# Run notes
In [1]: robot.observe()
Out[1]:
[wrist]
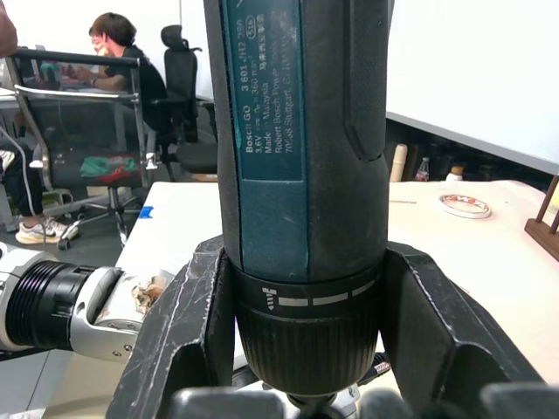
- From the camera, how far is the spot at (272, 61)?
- 6.0 centimeters.
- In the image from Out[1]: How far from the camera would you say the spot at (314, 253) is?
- 6.8 centimeters.
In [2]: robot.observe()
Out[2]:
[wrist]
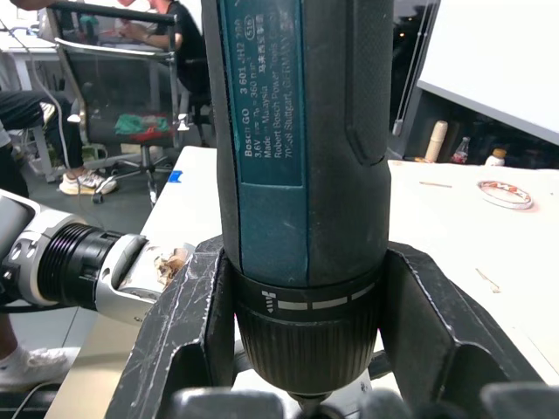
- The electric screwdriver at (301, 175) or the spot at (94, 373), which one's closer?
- The electric screwdriver at (301, 175).
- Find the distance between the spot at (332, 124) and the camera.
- 6.1 centimeters.
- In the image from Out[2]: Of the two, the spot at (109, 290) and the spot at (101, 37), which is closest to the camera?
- The spot at (109, 290).
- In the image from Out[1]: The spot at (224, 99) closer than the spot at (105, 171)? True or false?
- True.
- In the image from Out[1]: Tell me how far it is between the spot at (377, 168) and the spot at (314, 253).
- 2.1 centimeters.
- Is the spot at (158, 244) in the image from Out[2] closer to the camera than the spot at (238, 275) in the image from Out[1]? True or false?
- False.
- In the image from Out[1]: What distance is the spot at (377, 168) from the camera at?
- 6.9 centimeters.
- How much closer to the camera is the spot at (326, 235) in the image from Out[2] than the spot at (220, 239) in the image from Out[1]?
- 2.0 centimeters.
